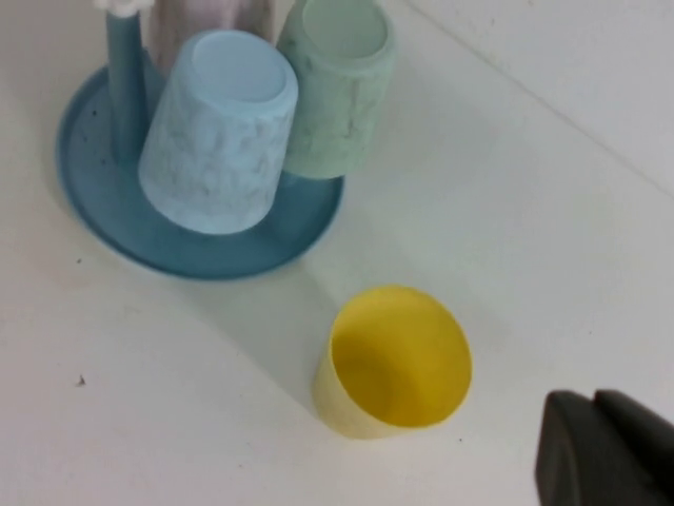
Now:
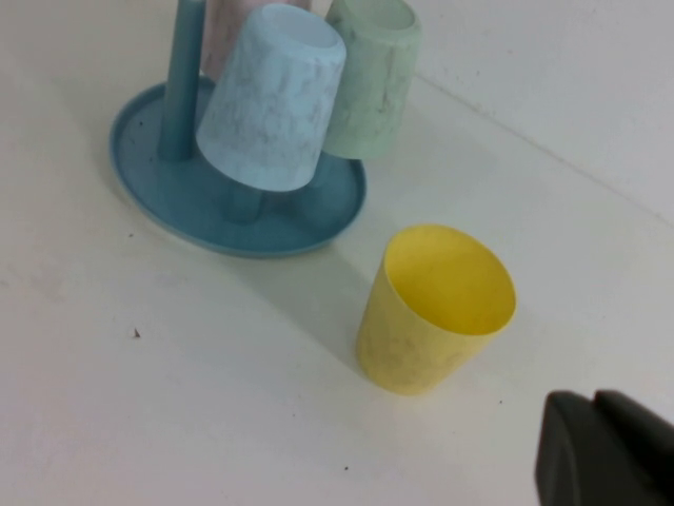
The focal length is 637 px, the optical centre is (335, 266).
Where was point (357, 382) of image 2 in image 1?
[310, 426]
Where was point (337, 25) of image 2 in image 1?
[291, 51]
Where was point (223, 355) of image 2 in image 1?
[171, 403]
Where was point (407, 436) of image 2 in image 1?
[355, 487]
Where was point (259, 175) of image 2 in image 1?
[204, 222]
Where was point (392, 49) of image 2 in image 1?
[355, 80]
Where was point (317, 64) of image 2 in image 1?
[257, 123]
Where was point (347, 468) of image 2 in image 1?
out of view
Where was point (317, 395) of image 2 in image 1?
[266, 444]
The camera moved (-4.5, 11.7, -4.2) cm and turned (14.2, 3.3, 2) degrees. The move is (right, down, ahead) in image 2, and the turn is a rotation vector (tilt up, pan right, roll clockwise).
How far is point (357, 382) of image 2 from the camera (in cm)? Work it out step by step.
Same point in image 1: (310, 426)
Lens distortion: small
Without the rotation = (310, 426) rotated by (-14.2, -3.3, -2) degrees = (278, 612)
Shift in y = 612 − 382 = 230 px
Pixels from centre = 612 − 266 = 346 px
Depth = (focal length × move down − pixels from centre × move ahead) ÷ shift = (637 × 11.7 − 346 × (-4.2)) ÷ 230 = (7452.9 − (-1453.2)) ÷ 230 = 8906.1 ÷ 230 = 38.7 cm
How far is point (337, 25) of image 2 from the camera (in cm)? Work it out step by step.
Same point in image 1: (291, 51)
Lens distortion: small
Without the rotation = (291, 51) rotated by (-14.2, -3.3, -2) degrees = (252, 218)
Shift in y = 218 − 25 = 193 px
Pixels from centre = 218 − 266 = -48 px
Depth = (focal length × move down − pixels from centre × move ahead) ÷ shift = (637 × 11.7 − (-48) × (-4.2)) ÷ 193 = (7452.9 − 201.6) ÷ 193 = 7251.3 ÷ 193 = 37.6 cm
